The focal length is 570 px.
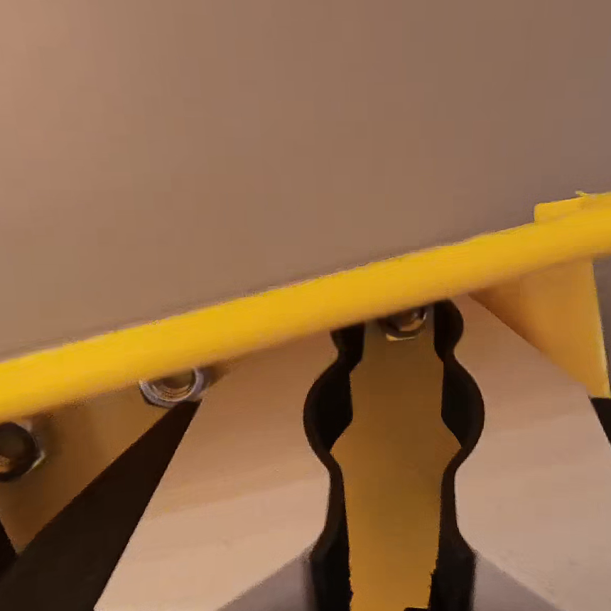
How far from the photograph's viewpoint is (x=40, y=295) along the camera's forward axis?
156 millimetres

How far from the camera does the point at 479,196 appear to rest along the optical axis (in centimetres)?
15.5

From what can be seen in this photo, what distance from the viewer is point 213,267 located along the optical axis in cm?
15.6

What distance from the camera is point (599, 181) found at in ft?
0.510

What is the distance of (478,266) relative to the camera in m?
0.064

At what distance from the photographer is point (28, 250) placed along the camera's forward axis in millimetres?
154

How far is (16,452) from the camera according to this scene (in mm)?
155
